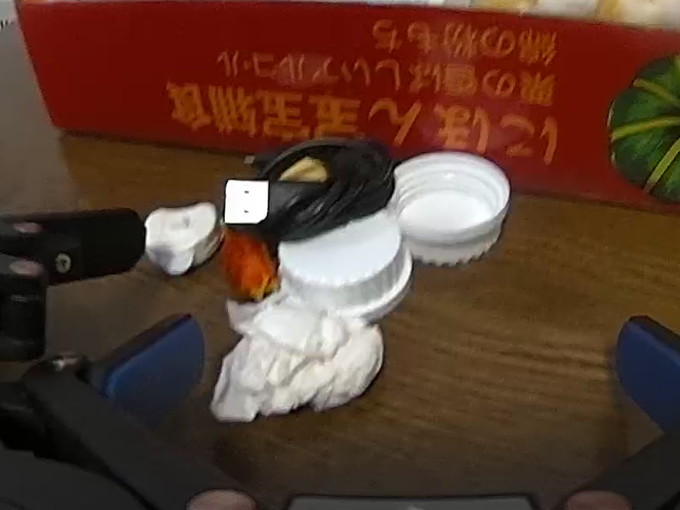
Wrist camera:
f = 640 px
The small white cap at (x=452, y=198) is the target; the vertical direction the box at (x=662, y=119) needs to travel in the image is down.
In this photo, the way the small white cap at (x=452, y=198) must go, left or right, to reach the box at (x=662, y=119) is right.
